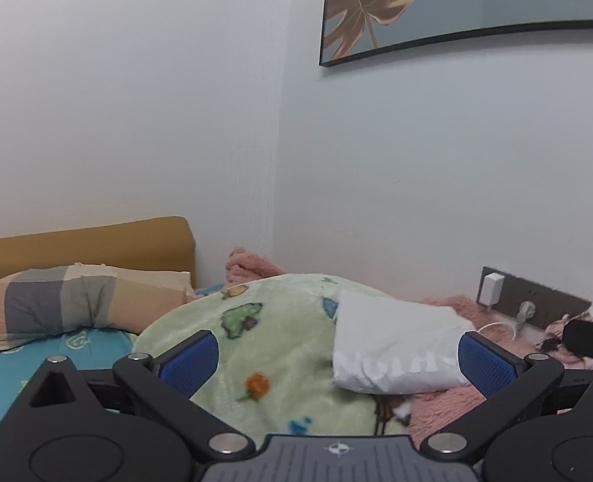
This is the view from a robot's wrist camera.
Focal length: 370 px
Please identify which of the green cartoon-print blanket at [265, 346] and point [427, 110] is nearest the camera.
(1) the green cartoon-print blanket at [265, 346]
(2) point [427, 110]
=> 1
camera to point [374, 281] distance pls
(1) 106.1 cm
(2) 187.2 cm
(3) 330.2 cm
(4) 582.3 cm
=> 1
the mustard headboard at [81, 246] further than 70 cm from cam
(1) Yes
(2) No
=> 1
Is it the checked pillow at [70, 302] or the folded white garment at [396, 346] that's farther from the camera?
(1) the folded white garment
(2) the checked pillow
=> 2
What is the true 3D distance from the green cartoon-print blanket at [265, 346] to the checked pillow at [70, 302]?
(1) 59.1 cm
(2) 28.5 cm
=> 1
is the camera less than 40 cm away from point [347, 302]
(1) No
(2) Yes
=> 1
Depth-wise, point [493, 382] or point [305, 49]: which comes first?
(1) point [493, 382]
(2) point [305, 49]
=> 1
Please tell me whether point [358, 226] or point [375, 357] is farther from the camera.
(1) point [358, 226]
(2) point [375, 357]
=> 1
